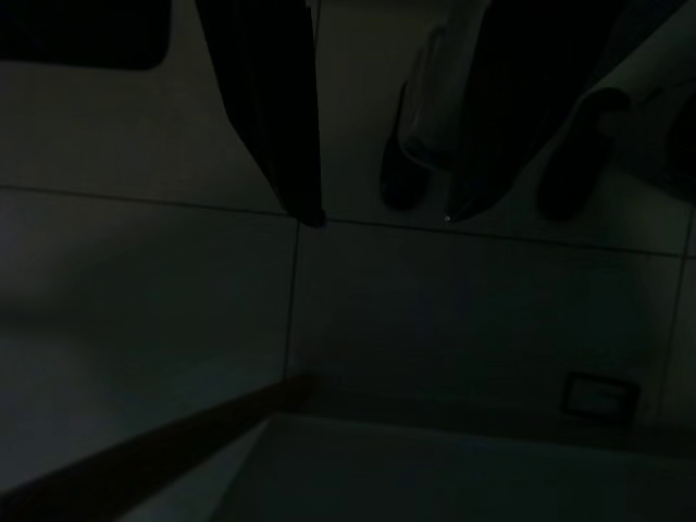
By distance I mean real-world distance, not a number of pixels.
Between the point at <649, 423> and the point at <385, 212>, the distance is 50.8 cm.
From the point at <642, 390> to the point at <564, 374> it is 11.5 cm.
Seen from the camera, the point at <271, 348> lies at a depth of 68.1 cm.
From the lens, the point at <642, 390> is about 63.6 cm away.
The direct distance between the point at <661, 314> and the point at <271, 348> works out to 59.1 cm.
